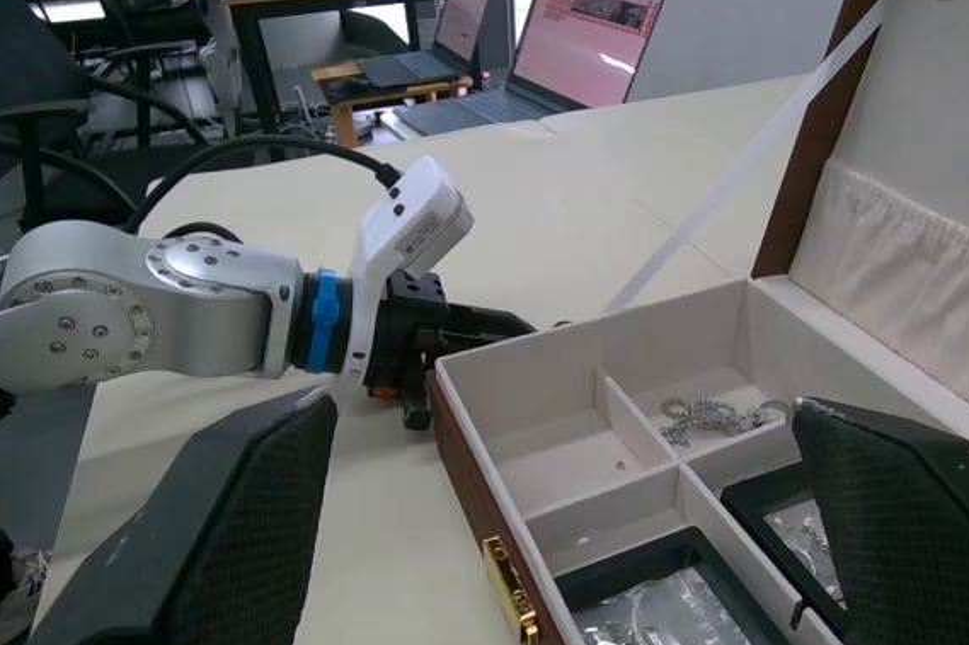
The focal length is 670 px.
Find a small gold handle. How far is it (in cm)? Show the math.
Location: (521, 616)
Edge pixels: (488, 540), (534, 643)
Span in the image = sqrt((534 - 488)^2 + (643 - 540)^2) = 113 px
Actual span ≈ 3.6 cm
Depth = focal length * actual span / span in the image = 670 * 3.6 / 113 = 21.3 cm
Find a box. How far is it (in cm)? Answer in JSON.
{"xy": [900, 295], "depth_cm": 27.1}
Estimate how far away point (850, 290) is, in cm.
29.2
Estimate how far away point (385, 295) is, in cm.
30.6
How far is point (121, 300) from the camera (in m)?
0.263
